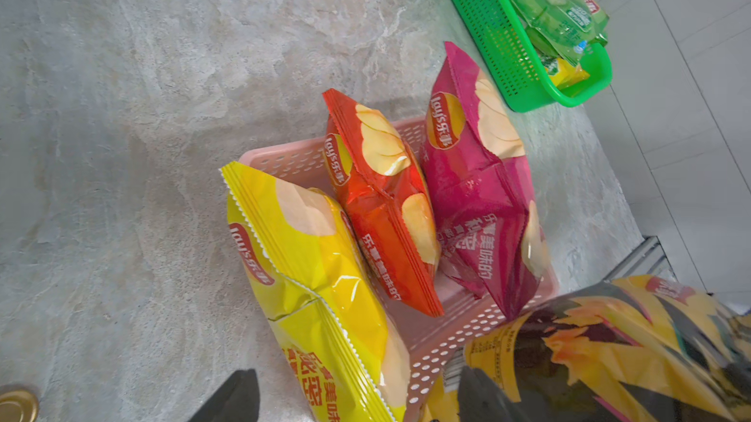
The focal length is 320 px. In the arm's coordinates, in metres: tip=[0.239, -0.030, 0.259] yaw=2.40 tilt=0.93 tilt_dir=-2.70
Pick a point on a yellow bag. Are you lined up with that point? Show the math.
Yellow bag: at (337, 335)
Going straight down, the gripper lands at: (241, 345)
Error right in the picture: about 0.022 m
Error up in the picture: about 0.010 m
Picture right, in the arm's axes = (cos(yaw), sin(yaw)) = (cos(2.40), sin(2.40)) = (-0.737, 0.675)
Picture up, in the arm's axes = (-sin(yaw), cos(yaw)) = (-0.675, -0.737)
Move = error right * picture right + error up * picture up = 0.022 * (-0.737, 0.675) + 0.010 * (-0.675, -0.737) = (-0.023, 0.007) m
Goal = tip + move = (0.239, -0.030) + (-0.023, 0.007) = (0.216, -0.023) m
Length of the move = sqrt((-0.023)^2 + 0.007^2) = 0.024 m
Lined up (within 0.02 m)? 0.024 >= 0.02, so no
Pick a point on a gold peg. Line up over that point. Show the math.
Gold peg: at (7, 417)
Going straight down, the gripper lands at: (241, 345)
Error right in the picture: about -0.148 m
Error up in the picture: about -0.038 m
Picture right, in the arm's axes = (cos(yaw), sin(yaw)) = (cos(2.40), sin(2.40)) = (-0.737, 0.675)
Picture up, in the arm's axes = (-sin(yaw), cos(yaw)) = (-0.675, -0.737)
Move = error right * picture right + error up * picture up = -0.148 * (-0.737, 0.675) + (-0.038) * (-0.675, -0.737) = (0.135, -0.072) m
Goal = tip + move = (0.239, -0.030) + (0.135, -0.072) = (0.374, -0.102) m
Length of the move = sqrt(0.135^2 + (-0.072)^2) = 0.153 m
Lined up to begin with (within 0.02 m)? 0.153 >= 0.02, so no
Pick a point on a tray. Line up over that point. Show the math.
Tray: at (292, 161)
Going straight down, the gripper lands at: (241, 345)
Error right in the picture: about 0.017 m
Error up in the picture: about 0.151 m
Picture right, in the arm's axes = (cos(yaw), sin(yaw)) = (cos(2.40), sin(2.40)) = (-0.737, 0.675)
Picture up, in the arm's axes = (-sin(yaw), cos(yaw)) = (-0.675, -0.737)
Move = error right * picture right + error up * picture up = 0.017 * (-0.737, 0.675) + 0.151 * (-0.675, -0.737) = (-0.114, -0.100) m
Goal = tip + move = (0.239, -0.030) + (-0.114, -0.100) = (0.125, -0.130) m
Length of the move = sqrt((-0.114)^2 + (-0.100)^2) = 0.152 m
Lined up to begin with (within 0.02 m)? 0.152 >= 0.02, so no
